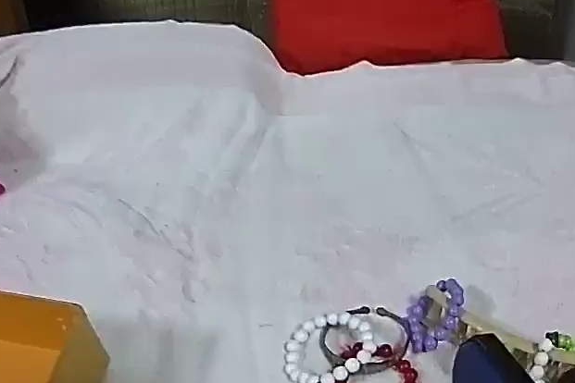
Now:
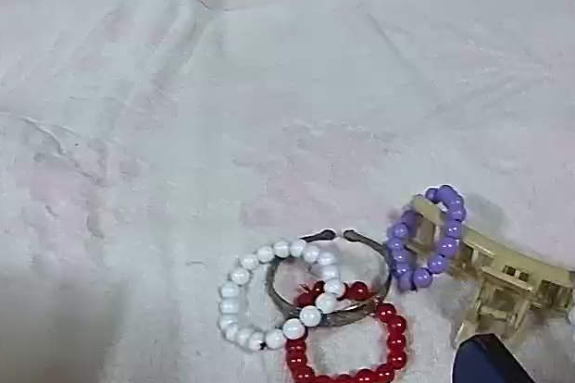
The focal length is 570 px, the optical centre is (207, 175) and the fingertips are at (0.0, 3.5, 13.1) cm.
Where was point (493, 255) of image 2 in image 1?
[482, 330]
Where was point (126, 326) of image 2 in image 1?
[215, 367]
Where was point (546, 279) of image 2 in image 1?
[517, 348]
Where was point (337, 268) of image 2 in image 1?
[371, 334]
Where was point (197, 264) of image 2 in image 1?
[268, 325]
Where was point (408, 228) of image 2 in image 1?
[423, 308]
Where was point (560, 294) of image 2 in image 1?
[527, 357]
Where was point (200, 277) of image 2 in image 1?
[271, 335]
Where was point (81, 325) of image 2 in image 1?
[180, 364]
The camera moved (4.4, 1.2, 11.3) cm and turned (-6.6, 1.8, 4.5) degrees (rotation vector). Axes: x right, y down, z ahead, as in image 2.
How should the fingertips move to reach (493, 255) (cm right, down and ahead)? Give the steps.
Same point in image 1: (482, 330)
Lens distortion: too large to triangulate
Estimated depth ≈ 23.7 cm
Right of the camera ≈ 13.2 cm
Down from the camera ≈ 3.7 cm
Offset = (right, down, depth) - fingertips = (13.2, 3.7, 23.7) - (0.0, 3.5, 13.1) = (13.2, 0.2, 10.6) cm
If I closed now, would that point be between the fingertips? no
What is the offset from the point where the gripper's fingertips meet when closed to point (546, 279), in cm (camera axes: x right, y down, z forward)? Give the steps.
Same point in image 1: (517, 348)
Lens distortion: too large to triangulate
Estimated depth ≈ 22.1 cm
Right of the camera ≈ 15.3 cm
Down from the camera ≈ 4.7 cm
Offset = (right, down, depth) - fingertips = (15.3, 4.7, 22.1) - (0.0, 3.5, 13.1) = (15.3, 1.2, 9.0) cm
If I closed now, would that point be between the fingertips? no
